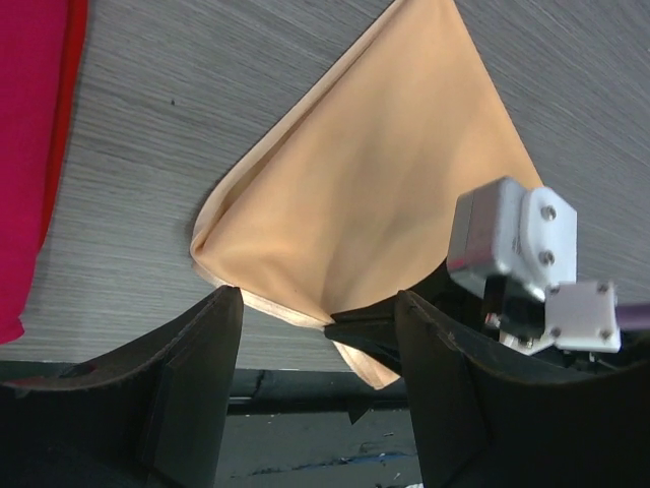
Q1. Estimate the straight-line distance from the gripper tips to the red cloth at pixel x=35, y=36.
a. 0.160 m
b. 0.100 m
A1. a. 0.160 m

